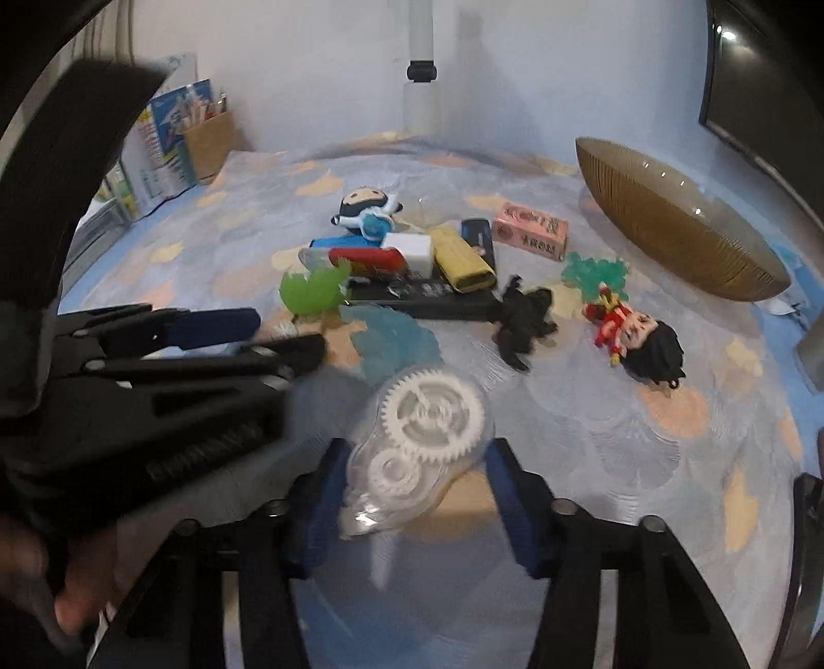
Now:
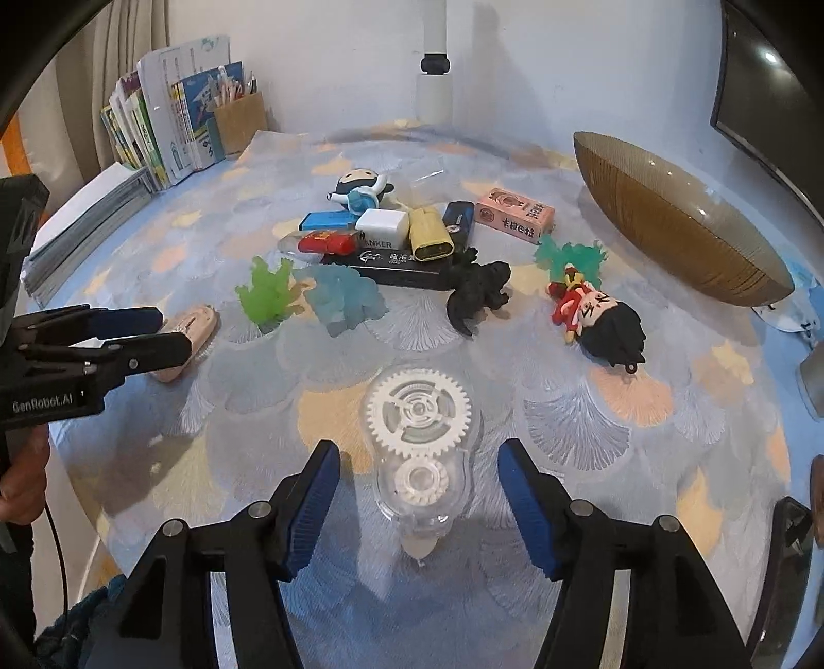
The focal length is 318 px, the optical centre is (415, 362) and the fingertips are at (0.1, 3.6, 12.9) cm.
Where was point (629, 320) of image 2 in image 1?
[669, 338]
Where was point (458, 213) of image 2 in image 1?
[477, 232]
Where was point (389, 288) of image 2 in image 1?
[428, 324]
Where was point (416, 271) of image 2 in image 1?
[457, 304]
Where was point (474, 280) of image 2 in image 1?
[523, 311]
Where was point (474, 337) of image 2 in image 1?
[530, 372]
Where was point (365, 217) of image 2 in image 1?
[387, 245]
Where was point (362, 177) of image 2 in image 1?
[370, 197]
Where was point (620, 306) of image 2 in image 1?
[660, 326]
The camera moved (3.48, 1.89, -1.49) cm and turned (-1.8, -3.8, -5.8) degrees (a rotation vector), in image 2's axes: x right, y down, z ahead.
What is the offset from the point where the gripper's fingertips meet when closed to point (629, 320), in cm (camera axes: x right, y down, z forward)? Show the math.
Same point in image 1: (669, 338)
Lens distortion: too large to triangulate
Depth by eye ≈ 13.0 cm
Right of the camera ≈ 10.5 cm
Down from the camera ≈ -2.1 cm
Offset = (right, down, depth) − fingertips = (10.5, -2.1, 13.0) − (0.1, 3.6, 12.9) = (10.4, -5.7, 0.1) cm
Would closing now pinch that exact spot? no
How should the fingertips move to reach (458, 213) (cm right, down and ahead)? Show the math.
Same point in image 1: (477, 232)
Lens distortion: small
Corrected for the turn = (477, 232) rotated by (1.8, 3.8, 5.8) degrees = (514, 226)
Shift in x = 514 − 458 = 56 px
Pixels from centre = 514 − 415 = 99 px
Depth = (focal length × move right − pixels from centre × move ahead) ÷ shift = (318 × 3.48 − 99 × (-1.49)) ÷ 56 = (1106.64 − (-147.51)) ÷ 56 = 1254.15 ÷ 56 = 22.4 cm
Right of the camera ≈ 3.3 cm
Down from the camera ≈ -11.5 cm
Offset = (right, down, depth) − fingertips = (3.3, -11.5, 22.4) − (0.1, 3.6, 12.9) = (3.2, -15.1, 9.5) cm
Would closing now pinch that exact spot? no
